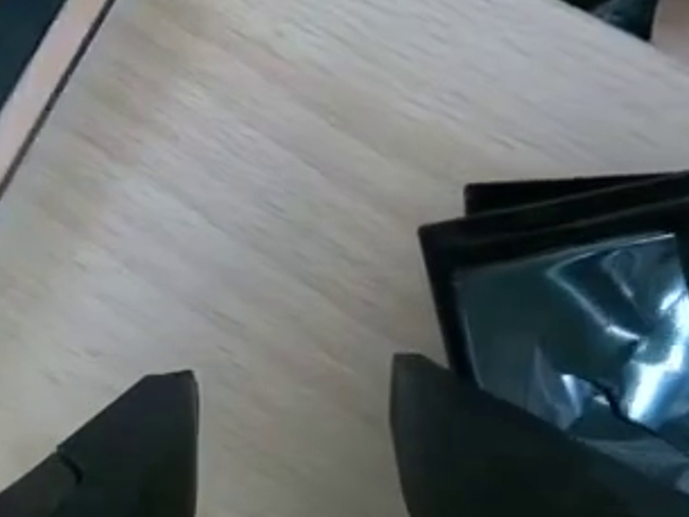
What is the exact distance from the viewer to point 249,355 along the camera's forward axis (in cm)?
13.6

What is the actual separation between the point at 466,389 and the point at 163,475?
39 millimetres

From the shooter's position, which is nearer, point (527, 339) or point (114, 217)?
point (527, 339)

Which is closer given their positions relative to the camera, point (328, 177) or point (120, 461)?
point (120, 461)

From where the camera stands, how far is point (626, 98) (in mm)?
141

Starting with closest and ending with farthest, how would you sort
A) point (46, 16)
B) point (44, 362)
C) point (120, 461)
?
point (120, 461), point (46, 16), point (44, 362)

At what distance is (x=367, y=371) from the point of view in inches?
5.38

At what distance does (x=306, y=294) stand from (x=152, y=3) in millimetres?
64

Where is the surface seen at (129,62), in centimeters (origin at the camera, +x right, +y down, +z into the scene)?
(-4.2, -3.9, 13.8)

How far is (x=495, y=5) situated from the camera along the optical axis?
0.141 m

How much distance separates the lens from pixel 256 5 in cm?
14.0

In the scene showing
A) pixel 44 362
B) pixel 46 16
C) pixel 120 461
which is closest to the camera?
pixel 120 461

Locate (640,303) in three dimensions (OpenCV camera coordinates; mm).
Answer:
(42, 6, 114)

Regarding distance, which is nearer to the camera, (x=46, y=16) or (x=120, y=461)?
(x=120, y=461)

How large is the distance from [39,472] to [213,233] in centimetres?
7.5

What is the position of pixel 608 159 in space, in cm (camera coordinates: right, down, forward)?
(4.6, -1.8, 14.1)

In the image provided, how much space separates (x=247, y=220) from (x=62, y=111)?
43 millimetres

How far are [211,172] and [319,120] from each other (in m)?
0.023

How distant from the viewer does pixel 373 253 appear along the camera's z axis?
138 millimetres

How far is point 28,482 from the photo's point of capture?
0.213ft

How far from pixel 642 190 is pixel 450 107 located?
40 millimetres

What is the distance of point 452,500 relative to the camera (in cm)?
8.7

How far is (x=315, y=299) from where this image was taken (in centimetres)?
13.7
